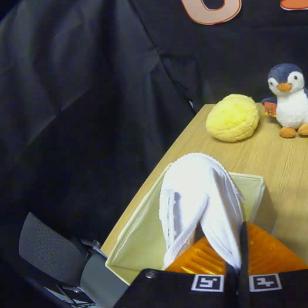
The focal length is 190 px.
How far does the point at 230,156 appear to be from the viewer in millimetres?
499

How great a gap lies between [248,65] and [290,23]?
0.283 m

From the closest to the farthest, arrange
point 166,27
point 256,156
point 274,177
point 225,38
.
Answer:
point 274,177
point 256,156
point 225,38
point 166,27

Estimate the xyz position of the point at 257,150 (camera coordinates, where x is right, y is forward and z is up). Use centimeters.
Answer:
(27.0, 45.6, 0.9)

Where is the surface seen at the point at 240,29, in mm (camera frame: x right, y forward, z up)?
(271, 539, 553)

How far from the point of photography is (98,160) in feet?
3.108

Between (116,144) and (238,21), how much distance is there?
0.842m

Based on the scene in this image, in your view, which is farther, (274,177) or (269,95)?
(269,95)

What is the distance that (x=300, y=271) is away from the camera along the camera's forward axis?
52 mm

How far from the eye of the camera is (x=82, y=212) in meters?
0.898

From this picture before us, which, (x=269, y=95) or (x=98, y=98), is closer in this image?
(x=269, y=95)

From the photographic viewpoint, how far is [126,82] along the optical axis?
935mm

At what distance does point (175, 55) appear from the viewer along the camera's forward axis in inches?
34.07

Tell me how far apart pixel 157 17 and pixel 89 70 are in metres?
0.438

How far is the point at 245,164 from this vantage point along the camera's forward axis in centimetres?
44.7

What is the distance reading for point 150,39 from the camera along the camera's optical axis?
857 millimetres

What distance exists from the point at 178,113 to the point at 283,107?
0.671m

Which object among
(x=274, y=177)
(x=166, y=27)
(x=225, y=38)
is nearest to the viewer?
(x=274, y=177)

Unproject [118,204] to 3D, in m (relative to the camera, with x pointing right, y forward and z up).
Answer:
(-0.213, 1.027, -0.306)

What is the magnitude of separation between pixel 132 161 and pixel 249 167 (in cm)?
72.2

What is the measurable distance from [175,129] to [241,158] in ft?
2.059

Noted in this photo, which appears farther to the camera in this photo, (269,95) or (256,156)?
(269,95)

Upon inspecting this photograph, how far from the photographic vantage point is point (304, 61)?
0.445 metres
